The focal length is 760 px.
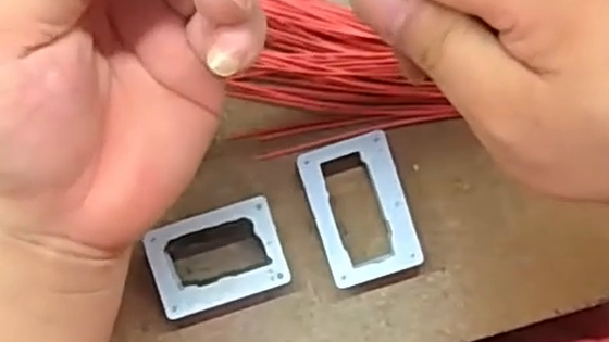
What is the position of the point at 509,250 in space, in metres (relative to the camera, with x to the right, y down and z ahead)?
(0.091, 0.035, 0.344)

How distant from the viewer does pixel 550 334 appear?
0.416 meters

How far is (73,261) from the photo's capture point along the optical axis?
24.5 cm

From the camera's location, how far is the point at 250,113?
0.342 meters

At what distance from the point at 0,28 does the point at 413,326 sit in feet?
0.725

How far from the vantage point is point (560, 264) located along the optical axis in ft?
1.130

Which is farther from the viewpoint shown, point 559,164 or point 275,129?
point 275,129

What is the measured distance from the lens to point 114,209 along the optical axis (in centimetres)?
23.7

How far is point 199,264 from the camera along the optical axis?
33.9 centimetres

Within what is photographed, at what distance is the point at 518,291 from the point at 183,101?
0.603 ft

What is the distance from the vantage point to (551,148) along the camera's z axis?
230mm

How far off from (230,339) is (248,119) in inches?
3.94

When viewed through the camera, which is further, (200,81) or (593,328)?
(593,328)

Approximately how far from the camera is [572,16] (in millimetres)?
217

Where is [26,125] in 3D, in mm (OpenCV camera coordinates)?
(-78, -13, 210)

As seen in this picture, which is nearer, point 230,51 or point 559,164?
point 230,51

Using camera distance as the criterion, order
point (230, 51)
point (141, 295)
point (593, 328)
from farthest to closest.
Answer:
point (593, 328)
point (141, 295)
point (230, 51)

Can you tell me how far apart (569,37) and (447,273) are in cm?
15.1

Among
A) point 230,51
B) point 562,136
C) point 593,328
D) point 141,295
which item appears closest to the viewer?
point 230,51

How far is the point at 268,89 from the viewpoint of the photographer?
341mm

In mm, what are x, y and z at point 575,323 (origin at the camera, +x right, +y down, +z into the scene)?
(150, 84, 429)

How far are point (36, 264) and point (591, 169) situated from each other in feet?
0.569

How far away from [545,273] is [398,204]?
7.5 centimetres
